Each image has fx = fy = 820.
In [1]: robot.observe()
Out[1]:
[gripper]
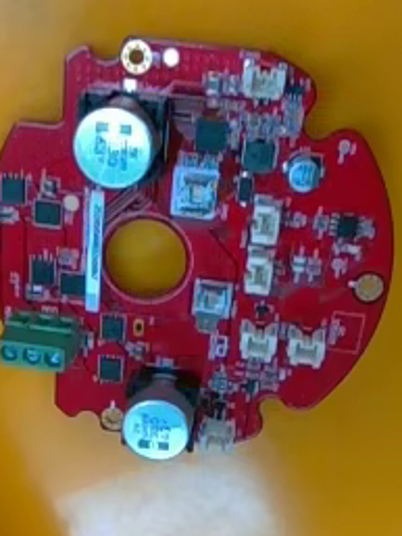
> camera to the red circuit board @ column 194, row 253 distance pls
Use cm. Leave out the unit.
18.4
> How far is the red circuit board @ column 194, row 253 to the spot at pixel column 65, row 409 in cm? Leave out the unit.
5.2
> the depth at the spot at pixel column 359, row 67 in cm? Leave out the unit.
18.4
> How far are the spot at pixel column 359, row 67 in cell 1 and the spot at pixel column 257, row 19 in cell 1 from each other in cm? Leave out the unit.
2.4
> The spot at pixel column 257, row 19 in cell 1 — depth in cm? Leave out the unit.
17.9
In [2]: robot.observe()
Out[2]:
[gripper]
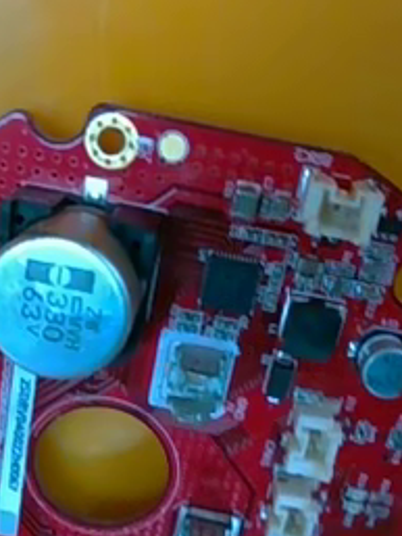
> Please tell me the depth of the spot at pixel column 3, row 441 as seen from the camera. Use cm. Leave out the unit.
10.6
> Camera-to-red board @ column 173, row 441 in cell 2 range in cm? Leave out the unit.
10.5
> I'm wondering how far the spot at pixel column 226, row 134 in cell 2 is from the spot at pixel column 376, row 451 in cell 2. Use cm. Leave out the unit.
4.4
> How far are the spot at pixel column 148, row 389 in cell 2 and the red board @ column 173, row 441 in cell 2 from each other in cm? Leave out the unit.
0.8
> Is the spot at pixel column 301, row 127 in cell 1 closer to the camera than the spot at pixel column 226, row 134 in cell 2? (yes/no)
No.
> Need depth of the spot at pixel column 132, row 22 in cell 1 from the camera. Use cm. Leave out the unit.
17.7
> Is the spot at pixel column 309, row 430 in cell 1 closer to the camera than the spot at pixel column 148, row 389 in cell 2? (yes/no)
No.
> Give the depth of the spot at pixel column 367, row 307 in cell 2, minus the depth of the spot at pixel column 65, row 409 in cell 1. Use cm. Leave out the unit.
-10.2
